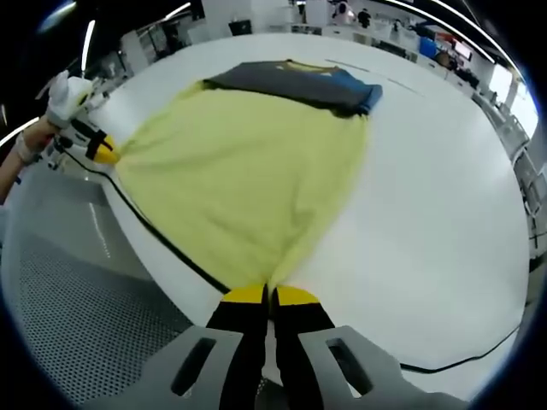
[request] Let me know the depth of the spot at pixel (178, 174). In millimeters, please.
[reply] 185
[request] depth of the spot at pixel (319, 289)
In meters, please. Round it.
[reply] 0.12
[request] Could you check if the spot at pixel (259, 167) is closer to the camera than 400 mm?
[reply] Yes
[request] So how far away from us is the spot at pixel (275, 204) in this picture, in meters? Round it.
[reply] 0.15
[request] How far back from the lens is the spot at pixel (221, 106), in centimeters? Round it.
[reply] 25
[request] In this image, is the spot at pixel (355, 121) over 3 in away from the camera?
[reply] Yes
